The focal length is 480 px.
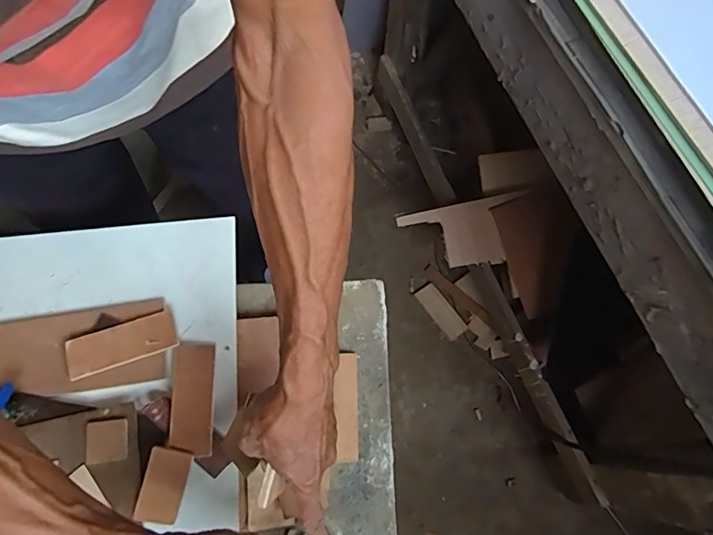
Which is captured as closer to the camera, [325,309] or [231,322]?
[325,309]

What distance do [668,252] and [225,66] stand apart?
0.492 m

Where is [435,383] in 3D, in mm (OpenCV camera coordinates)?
(178, 261, 1081)

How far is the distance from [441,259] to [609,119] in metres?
0.701

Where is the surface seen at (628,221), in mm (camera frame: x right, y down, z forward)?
(300, -51, 529)

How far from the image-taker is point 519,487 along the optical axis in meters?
1.023

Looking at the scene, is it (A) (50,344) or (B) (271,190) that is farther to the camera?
(A) (50,344)

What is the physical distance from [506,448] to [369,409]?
0.666m

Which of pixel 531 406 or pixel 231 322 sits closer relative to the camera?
pixel 231 322

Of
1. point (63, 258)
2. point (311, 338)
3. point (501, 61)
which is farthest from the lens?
point (501, 61)

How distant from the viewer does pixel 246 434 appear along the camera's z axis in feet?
1.183

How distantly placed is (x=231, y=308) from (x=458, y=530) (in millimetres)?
771

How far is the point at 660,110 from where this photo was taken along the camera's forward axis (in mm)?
442

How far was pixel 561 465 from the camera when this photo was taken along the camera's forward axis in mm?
964

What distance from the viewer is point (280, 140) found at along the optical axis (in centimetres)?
27.8

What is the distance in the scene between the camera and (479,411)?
1077 millimetres

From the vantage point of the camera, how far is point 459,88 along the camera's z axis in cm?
112.6

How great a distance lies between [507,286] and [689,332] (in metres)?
0.512

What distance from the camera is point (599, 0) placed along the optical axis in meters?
0.470

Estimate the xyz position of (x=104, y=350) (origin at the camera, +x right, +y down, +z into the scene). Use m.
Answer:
(-0.261, 0.087, 0.498)

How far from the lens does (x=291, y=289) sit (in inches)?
12.39

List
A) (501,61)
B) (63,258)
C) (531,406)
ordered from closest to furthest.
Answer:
1. (63,258)
2. (501,61)
3. (531,406)

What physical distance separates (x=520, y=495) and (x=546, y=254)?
0.513 metres
